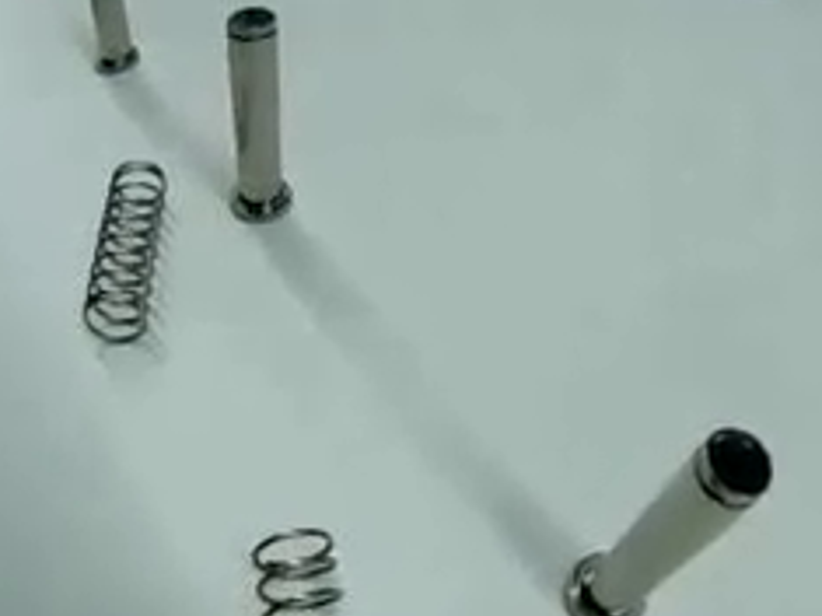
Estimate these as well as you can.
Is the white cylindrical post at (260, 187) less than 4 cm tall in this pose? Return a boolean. False
